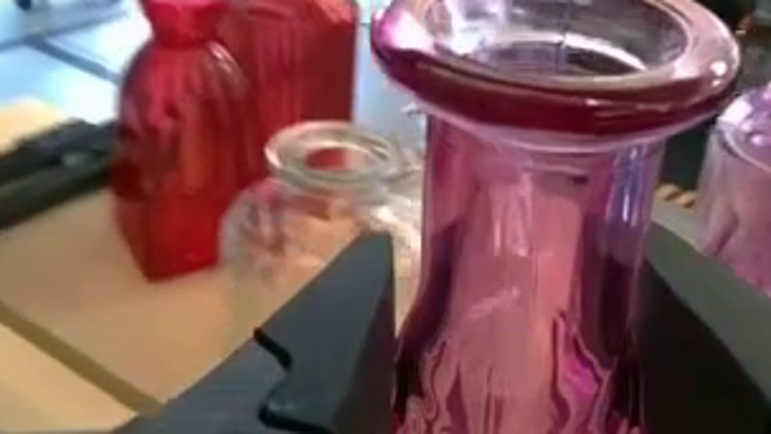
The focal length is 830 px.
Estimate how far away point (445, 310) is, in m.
0.086
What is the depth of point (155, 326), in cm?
29.1
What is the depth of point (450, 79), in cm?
7.1
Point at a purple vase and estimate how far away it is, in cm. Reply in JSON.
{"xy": [571, 97], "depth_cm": 7.0}
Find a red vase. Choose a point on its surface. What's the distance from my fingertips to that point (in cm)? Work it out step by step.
Where the fingertips would meet: at (508, 265), depth ~ 10.9 cm
Red vase: at (188, 140), depth ~ 30.1 cm
Forward = object depth - fingertip depth = 30.1 - 10.9 = 19.2 cm
Right of the fingertips ~ -9.8 cm
Down from the fingertips ~ -1.3 cm
Distance = sqrt(forward**2 + right**2 + down**2) = sqrt(19.2**2 + (-9.8)**2 + (-1.3)**2) = 21.6 cm
